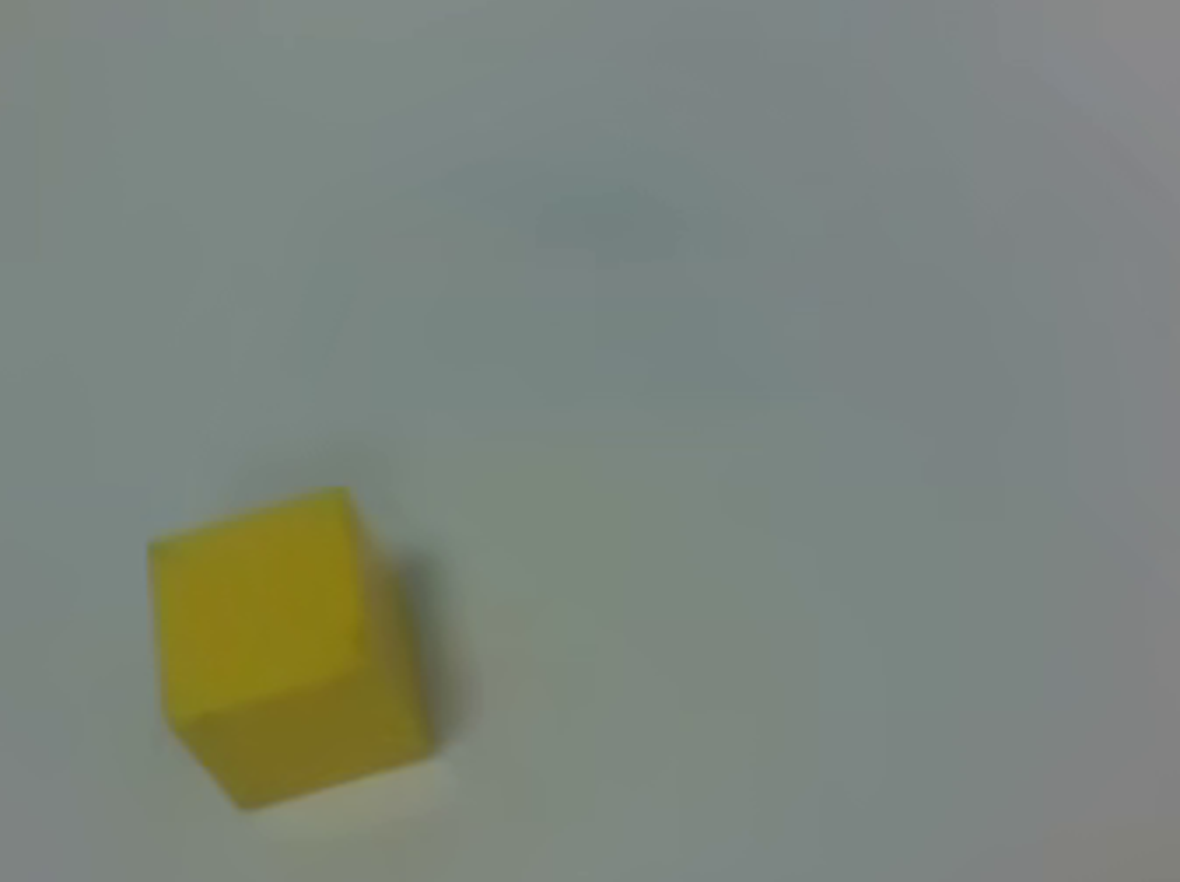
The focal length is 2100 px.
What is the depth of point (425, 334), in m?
0.488
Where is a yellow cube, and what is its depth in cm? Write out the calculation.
Position in the image: (281, 645)
Endpoints: (245, 512), (324, 788)
Apparent span = √((324 − 245)² + (788 − 512)²) = 287 px
True span ≈ 5.8 cm
Distance from the camera = focal length × true span / apparent span = 2100 × 5.8 / 287 = 42.4 cm
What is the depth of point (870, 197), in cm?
47.9
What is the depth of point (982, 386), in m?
0.442
